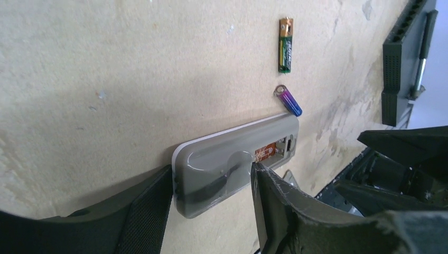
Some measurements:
### Say whether the little purple stick battery at (282,92) appears up or down from the little dark stick battery at (287,22) in the image.
down

### which way should the gripper go, right or left, to give the little purple stick battery at (282,92) more room?
left

### Right or left — which way should the gripper go to line up with the little dark stick battery at (287,22)?
right

